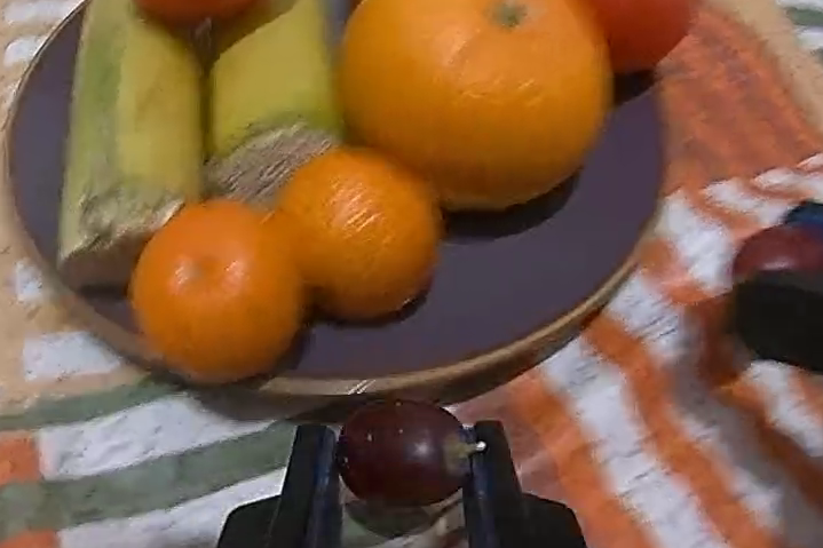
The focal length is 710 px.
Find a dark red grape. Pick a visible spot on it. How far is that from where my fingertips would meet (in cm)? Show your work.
Where the fingertips would meet: at (405, 450), depth ≈ 13.1 cm
Dark red grape: at (400, 450), depth ≈ 11.2 cm
Forward = object depth - fingertip depth = 11.2 - 13.1 = -1.9 cm
Right of the fingertips ≈ -0.1 cm
Down from the fingertips ≈ -0.5 cm
Distance = √(forward² + right² + down²) = √((-1.9)² + (-0.1)² + (-0.5)²) = 2.0 cm
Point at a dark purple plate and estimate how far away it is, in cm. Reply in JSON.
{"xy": [520, 279], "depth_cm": 16.6}
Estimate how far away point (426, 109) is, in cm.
15.0
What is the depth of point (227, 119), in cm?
16.3
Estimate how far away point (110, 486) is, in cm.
13.9
